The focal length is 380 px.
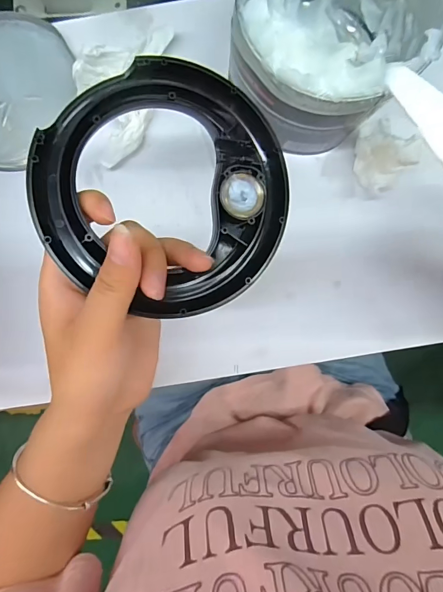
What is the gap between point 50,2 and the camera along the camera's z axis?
0.297m

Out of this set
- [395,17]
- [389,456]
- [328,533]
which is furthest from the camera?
[395,17]

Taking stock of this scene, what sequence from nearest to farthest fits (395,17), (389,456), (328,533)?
(328,533) → (389,456) → (395,17)

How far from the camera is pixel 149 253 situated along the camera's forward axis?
0.596 ft

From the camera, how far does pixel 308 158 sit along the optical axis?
326mm

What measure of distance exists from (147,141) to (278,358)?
8.73 inches

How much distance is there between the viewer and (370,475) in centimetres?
24.1

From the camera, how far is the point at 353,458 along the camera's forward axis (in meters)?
0.255

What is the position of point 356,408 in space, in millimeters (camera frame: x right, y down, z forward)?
(138, 114, 407)

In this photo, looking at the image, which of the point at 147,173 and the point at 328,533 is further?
the point at 147,173

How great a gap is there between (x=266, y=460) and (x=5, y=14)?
410mm

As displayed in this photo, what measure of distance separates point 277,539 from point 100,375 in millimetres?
128

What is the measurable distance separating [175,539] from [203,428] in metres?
0.181

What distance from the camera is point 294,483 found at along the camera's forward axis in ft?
0.796

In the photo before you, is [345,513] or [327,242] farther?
[327,242]

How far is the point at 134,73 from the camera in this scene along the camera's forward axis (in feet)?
0.636

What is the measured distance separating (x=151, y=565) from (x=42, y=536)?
0.094 meters

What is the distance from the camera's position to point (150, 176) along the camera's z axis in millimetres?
324

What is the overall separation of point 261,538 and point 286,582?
0.024 m

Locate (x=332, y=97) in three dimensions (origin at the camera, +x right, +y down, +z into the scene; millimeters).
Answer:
(67, -120, 227)

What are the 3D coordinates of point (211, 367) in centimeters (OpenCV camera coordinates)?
(-0.9, 6.1, 33.7)

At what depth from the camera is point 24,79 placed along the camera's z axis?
31.1cm

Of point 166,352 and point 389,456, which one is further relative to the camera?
point 166,352
